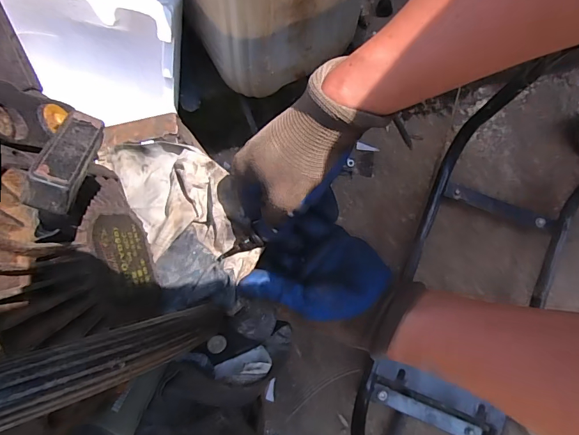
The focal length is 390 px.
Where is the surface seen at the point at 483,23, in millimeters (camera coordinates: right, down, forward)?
(98, -97, 197)

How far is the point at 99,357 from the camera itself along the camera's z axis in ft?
0.541

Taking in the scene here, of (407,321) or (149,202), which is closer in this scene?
(407,321)

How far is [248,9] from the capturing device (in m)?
0.455

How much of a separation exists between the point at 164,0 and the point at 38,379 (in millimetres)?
478

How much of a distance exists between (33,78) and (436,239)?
64.9cm

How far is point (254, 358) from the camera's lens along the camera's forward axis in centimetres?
35.0

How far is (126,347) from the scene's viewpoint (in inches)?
6.94

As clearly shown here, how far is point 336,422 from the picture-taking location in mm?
684

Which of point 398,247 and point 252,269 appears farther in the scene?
point 398,247

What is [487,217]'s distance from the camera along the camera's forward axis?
0.731 metres

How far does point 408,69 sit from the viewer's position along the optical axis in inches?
8.79

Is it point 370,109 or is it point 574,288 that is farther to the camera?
point 574,288

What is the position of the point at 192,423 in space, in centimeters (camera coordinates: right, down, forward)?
(-7.8, 16.5, 31.3)

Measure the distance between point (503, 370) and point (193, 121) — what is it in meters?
0.614

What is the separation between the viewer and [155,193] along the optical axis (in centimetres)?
35.9

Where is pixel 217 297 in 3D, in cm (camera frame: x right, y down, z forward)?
(-6.0, 6.6, 32.6)

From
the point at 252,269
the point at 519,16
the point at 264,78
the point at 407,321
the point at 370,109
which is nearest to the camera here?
the point at 519,16

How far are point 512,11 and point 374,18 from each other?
1.828ft

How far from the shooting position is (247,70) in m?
0.548

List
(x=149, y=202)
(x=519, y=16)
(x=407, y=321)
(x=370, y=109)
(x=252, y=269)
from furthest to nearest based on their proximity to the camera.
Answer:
(x=149, y=202)
(x=252, y=269)
(x=407, y=321)
(x=370, y=109)
(x=519, y=16)

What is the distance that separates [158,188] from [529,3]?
0.995 ft

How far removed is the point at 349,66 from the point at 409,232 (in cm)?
54.6
